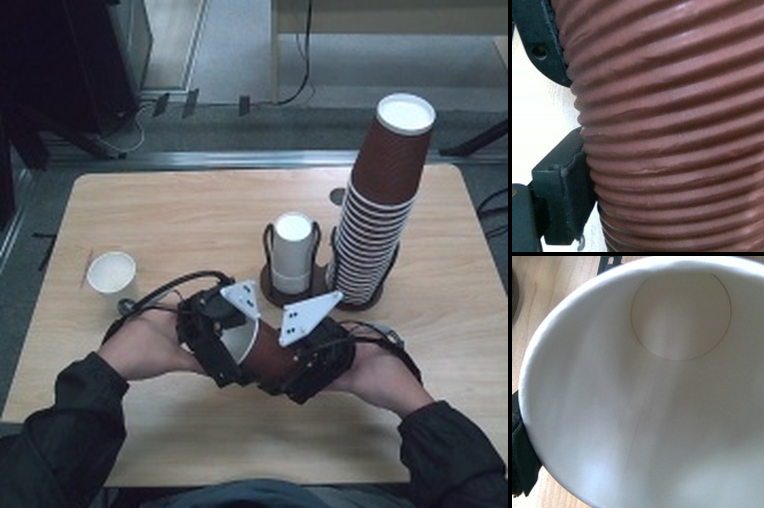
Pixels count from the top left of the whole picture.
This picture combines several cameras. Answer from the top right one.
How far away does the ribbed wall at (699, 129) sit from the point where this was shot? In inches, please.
1.9 inches
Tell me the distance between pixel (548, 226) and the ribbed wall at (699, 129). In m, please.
0.049 meters
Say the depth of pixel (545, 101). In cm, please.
21.8 centimeters
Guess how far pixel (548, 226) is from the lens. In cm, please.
7.0 centimeters
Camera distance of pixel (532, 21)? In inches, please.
2.8 inches
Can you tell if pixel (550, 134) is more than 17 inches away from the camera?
no
